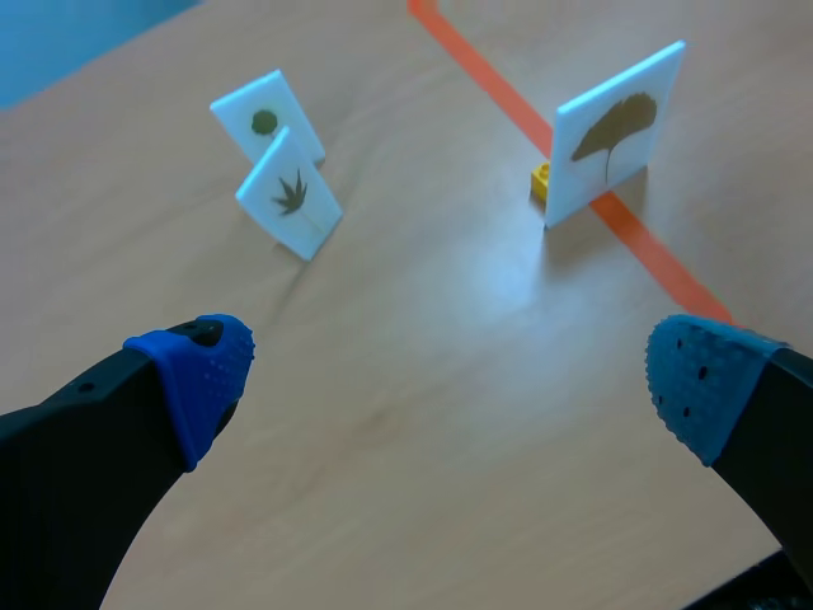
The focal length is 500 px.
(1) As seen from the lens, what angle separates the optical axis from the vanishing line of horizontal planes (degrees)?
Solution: 63 deg
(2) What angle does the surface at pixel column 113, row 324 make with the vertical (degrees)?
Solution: 90 deg
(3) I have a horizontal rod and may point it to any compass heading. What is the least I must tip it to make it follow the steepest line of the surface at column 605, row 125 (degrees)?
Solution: 87 deg
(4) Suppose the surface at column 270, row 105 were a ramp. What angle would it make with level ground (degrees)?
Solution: 85 deg
